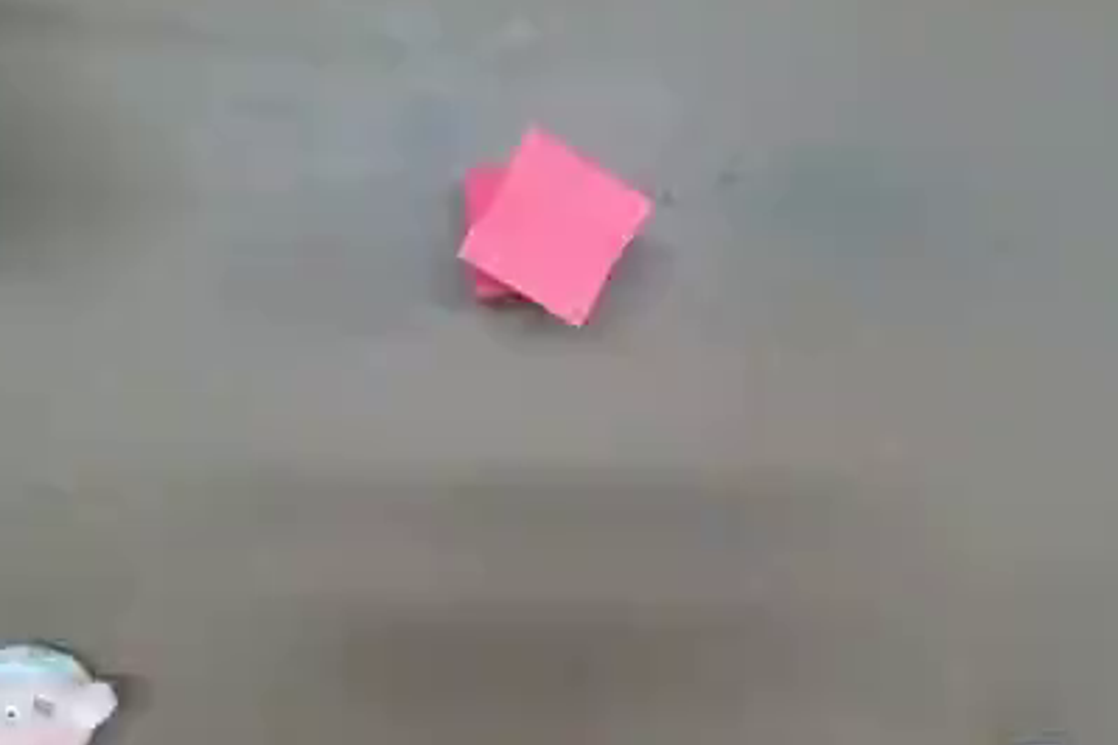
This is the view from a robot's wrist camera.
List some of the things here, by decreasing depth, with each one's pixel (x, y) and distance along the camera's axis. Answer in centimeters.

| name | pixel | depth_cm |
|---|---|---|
| pink sticky note pad | [480, 183] | 50.6 |
| pink sticky note pad | [556, 225] | 45.0 |

